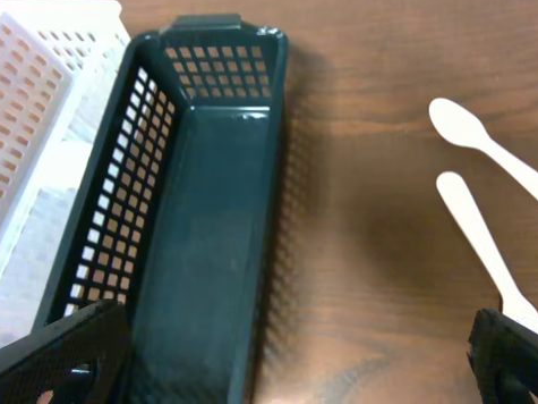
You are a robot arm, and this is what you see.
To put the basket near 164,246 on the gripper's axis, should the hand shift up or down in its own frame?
down

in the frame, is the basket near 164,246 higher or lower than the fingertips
higher

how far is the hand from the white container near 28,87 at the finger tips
15.3 inches

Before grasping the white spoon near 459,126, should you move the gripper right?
yes

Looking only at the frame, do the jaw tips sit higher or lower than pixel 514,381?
higher

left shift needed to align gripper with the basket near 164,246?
yes

